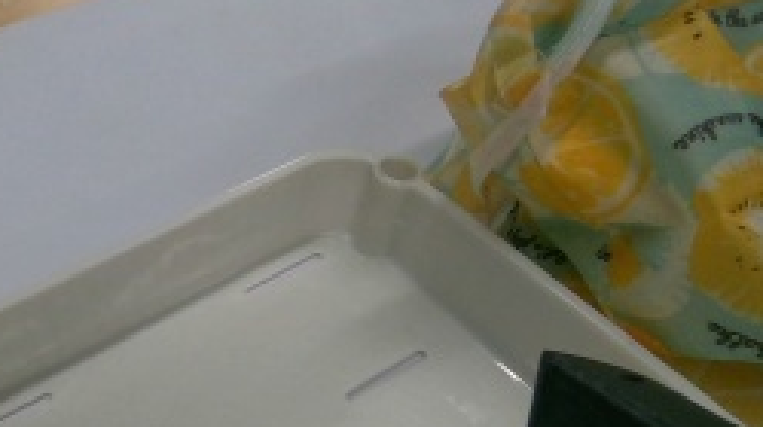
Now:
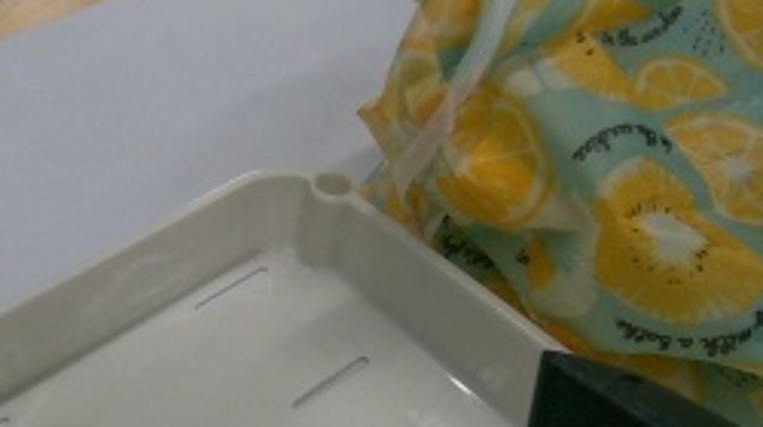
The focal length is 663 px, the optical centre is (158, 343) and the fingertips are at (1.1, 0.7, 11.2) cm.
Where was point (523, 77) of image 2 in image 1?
[622, 60]
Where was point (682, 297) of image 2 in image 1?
out of view
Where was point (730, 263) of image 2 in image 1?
out of view
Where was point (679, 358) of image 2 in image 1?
out of view
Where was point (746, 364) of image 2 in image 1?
out of view
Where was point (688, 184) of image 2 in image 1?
out of view
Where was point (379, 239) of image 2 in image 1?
[446, 228]
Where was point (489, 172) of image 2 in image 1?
[578, 160]
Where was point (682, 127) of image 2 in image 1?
out of view
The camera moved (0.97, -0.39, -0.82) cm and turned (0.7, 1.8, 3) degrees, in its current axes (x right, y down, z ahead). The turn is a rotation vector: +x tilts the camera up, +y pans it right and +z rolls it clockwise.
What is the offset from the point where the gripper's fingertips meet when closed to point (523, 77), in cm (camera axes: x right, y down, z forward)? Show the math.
Same point in image 1: (622, 60)
Lens distortion: small
Without the rotation = (622, 60) rotated by (-0.7, -1.8, -3) degrees = (575, 53)
Parallax in x = 575 - 523 = 52 px
Pixels from centre = 575 - 158 = 417 px
Depth = (focal length * move right - pixels from centre * move ahead) / parallax = (663 * 0.97 - 417 * (-0.82)) / 52 = (643.11 - (-341.94)) / 52 = 985.05 / 52 = 18.9 cm
Right of the camera ~ 10.5 cm
Down from the camera ~ -7.7 cm
Offset = (right, down, depth) - fingertips = (10.5, -7.7, 18.9) - (1.1, 0.7, 11.2) = (9.4, -8.4, 7.7) cm
Between the fingers? no
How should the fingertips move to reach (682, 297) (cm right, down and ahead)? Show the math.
Same point in image 1: out of view, so can't triangulate
Depth ~ 17.0 cm
Right of the camera ~ 13.6 cm
Down from the camera ~ -1.2 cm
Offset = (right, down, depth) - fingertips = (13.6, -1.2, 17.0) - (1.1, 0.7, 11.2) = (12.5, -1.9, 5.8) cm
Between the fingers? no
